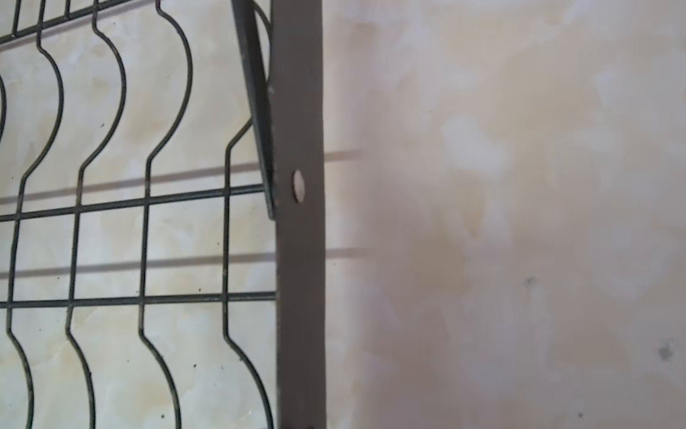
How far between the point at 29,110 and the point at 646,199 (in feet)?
0.894

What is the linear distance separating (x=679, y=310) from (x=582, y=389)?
35 mm

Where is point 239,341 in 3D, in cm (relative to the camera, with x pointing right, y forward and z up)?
(-4.3, 15.9, -4.9)

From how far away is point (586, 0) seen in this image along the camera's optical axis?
0.158m

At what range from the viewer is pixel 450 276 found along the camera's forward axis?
0.490ft

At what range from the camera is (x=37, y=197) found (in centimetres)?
18.4

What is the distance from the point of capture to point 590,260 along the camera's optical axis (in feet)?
0.468

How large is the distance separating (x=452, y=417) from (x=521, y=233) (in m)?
0.063

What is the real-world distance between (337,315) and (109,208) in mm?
116

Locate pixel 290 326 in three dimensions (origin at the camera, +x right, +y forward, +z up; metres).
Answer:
(-0.013, 0.093, -0.025)

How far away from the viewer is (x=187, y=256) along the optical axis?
0.547ft

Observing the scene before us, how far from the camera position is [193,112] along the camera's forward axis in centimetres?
17.7

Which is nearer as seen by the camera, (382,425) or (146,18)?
(382,425)

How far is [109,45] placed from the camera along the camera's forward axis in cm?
19.1

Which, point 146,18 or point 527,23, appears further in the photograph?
point 146,18

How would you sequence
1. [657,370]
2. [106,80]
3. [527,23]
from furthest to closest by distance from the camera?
[106,80], [527,23], [657,370]

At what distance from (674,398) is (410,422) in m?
0.075

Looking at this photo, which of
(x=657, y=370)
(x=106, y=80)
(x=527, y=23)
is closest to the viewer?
(x=657, y=370)

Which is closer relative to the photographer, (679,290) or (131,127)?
(679,290)

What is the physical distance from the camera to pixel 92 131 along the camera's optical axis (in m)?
0.184

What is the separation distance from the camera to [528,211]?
14.9 cm

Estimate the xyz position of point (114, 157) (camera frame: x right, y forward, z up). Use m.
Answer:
(-0.110, 0.179, 0.025)
